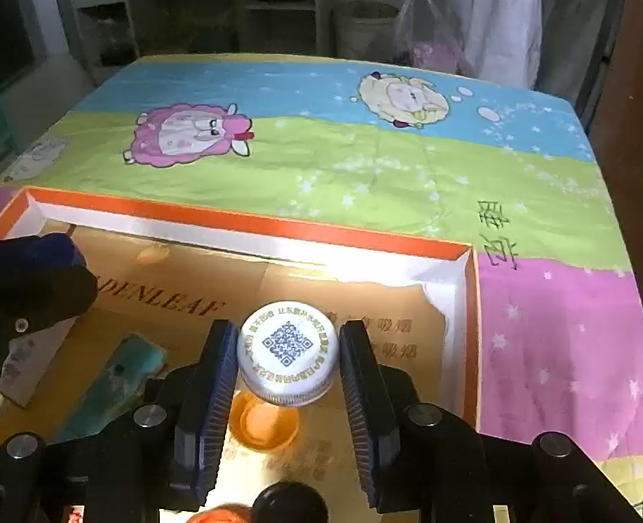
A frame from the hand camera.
Roughly how far is point (238, 201) from point (90, 263) in the actual scene, in cm? Digits only.
10.9
Roughly how far is point (265, 506) from point (503, 293) in the actual scene, in cm? Digits only.
17.3
Roughly how far is point (128, 378) from point (524, 11) in the actual scene, in cm? Digits only.
132.4
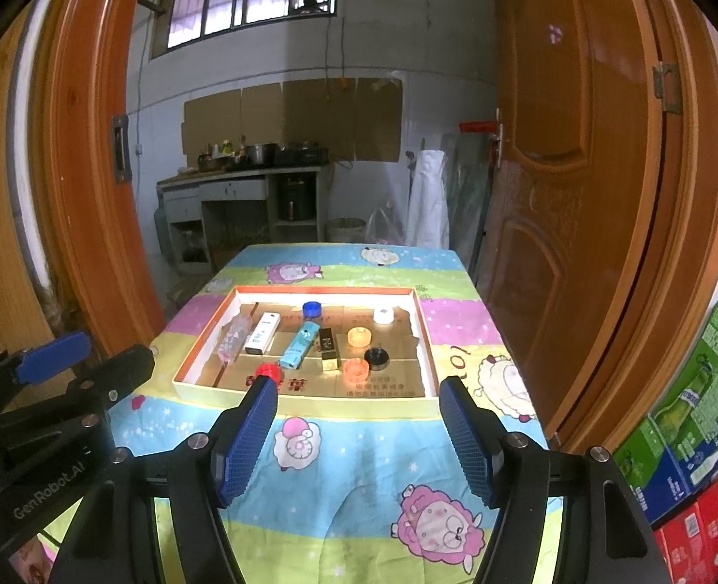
Roughly how far is point (229, 442) from point (324, 505) in the actual scene, in cm? Digits only.
19.1
Roughly how far is point (257, 387) from point (451, 468) in the actual scene, in cm? Digits only.
22.3
Roughly how far is point (236, 95) from point (393, 236) in the actual scene, in cm? Digits only.
174.1
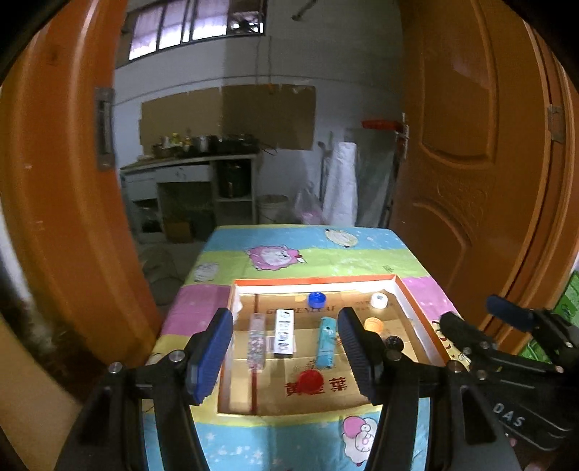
Roughly how far is point (162, 174) from point (448, 147) in the actual scene, in cm? Digits only.
185.8
Roughly how far is point (418, 219) from point (252, 309) in the actual scene, in cm? Digits only.
87.6
Roughly how far is point (145, 186) from point (138, 113) in the actual scene, in cm? Digits only.
99.0
